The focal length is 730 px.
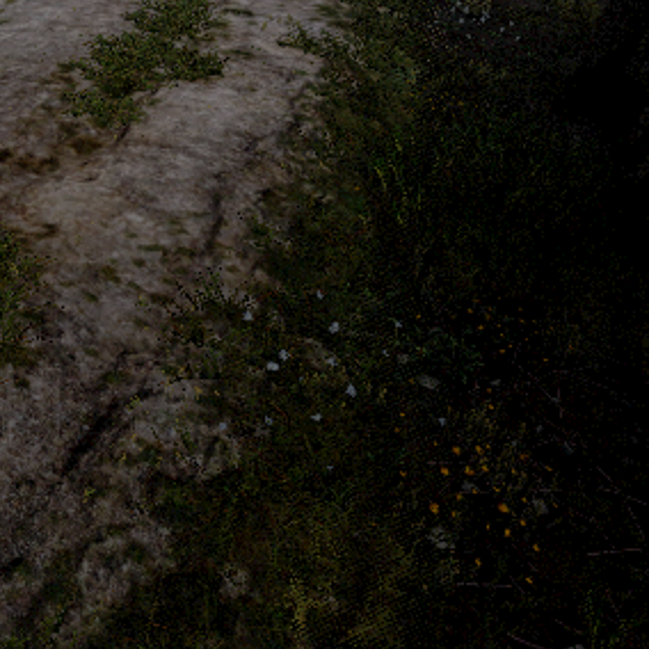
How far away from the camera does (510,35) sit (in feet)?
28.3

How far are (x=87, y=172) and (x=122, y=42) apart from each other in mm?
2165

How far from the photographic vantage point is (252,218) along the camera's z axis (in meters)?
4.70

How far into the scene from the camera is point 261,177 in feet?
16.9

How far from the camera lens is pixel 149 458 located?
3504mm

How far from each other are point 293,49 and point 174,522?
16.5ft

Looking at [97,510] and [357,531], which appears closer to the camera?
[97,510]

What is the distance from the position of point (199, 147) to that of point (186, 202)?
70cm

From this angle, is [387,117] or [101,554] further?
[387,117]

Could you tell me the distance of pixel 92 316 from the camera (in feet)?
13.3

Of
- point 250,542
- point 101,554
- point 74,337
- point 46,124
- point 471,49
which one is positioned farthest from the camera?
point 471,49

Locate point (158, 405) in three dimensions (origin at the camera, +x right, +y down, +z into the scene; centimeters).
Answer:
(-81, 37, 372)

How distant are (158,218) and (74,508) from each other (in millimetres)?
2026

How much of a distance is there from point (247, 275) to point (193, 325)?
0.72m

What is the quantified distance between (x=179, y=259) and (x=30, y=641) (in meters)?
2.18

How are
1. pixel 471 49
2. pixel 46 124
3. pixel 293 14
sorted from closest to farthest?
pixel 46 124 → pixel 293 14 → pixel 471 49

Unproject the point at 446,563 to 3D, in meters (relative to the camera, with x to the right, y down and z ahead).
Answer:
(0.53, 1.00, 3.53)

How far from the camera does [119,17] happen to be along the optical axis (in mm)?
6868

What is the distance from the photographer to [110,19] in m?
6.79

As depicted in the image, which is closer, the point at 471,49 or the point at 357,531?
the point at 357,531

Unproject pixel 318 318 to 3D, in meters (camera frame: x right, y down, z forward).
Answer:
(-0.04, -0.06, 4.42)

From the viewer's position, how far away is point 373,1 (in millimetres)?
7809

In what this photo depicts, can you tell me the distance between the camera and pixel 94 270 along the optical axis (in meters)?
4.31
